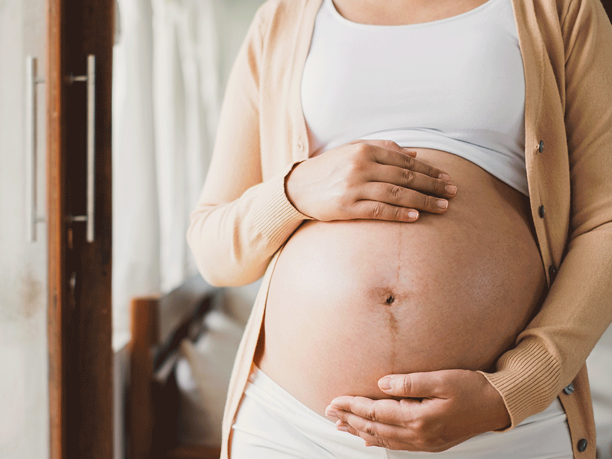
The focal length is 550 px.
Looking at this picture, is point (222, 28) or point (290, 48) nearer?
point (290, 48)

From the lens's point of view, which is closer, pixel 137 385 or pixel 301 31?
pixel 301 31

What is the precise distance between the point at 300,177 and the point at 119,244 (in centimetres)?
145

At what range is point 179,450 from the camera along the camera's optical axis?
1.89m

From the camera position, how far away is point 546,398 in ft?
2.15

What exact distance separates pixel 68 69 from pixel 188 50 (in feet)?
6.45

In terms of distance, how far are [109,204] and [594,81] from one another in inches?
37.7

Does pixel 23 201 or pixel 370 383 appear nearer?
pixel 370 383

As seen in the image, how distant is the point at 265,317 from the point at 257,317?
0.04ft

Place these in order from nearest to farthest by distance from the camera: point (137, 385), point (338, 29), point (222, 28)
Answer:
point (338, 29)
point (137, 385)
point (222, 28)

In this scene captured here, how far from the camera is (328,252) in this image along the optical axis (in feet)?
2.37

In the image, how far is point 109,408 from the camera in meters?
1.23

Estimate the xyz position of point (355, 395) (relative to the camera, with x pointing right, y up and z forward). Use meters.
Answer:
(0.06, -0.21, 0.69)

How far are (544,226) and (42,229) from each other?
0.93 metres

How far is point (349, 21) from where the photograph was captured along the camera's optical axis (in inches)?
32.4

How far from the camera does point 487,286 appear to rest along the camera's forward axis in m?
0.70

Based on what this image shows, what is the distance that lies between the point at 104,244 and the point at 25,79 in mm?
374

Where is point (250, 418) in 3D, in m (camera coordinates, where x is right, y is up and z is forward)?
(-0.07, -0.25, 0.74)

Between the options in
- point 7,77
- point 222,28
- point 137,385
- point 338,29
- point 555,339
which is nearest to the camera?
point 555,339

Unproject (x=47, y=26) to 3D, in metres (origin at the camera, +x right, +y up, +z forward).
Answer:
(-0.52, 0.41, 1.10)

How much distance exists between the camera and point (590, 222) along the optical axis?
75cm

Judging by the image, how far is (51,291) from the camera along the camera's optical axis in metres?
1.13

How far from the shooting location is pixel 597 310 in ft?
2.29
